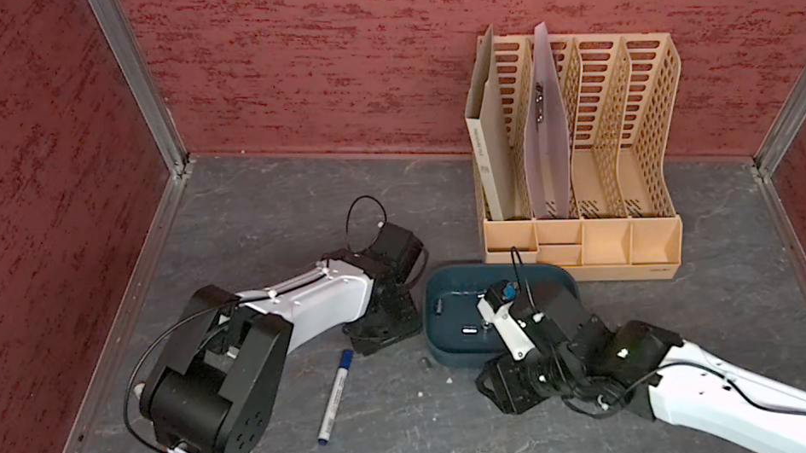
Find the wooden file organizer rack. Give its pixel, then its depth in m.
(624, 223), 1.032 m
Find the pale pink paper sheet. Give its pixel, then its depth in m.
(546, 169), 1.212 m
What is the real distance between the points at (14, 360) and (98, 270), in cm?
22.8
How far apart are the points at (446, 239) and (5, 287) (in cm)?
64.7
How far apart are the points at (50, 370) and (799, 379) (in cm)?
111.0
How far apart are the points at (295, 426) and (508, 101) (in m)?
0.643
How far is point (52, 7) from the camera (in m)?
0.885
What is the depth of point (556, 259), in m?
1.037
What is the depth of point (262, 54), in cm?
108.0
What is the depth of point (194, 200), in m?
1.162
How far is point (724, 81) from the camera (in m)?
1.131
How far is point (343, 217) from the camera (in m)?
1.136
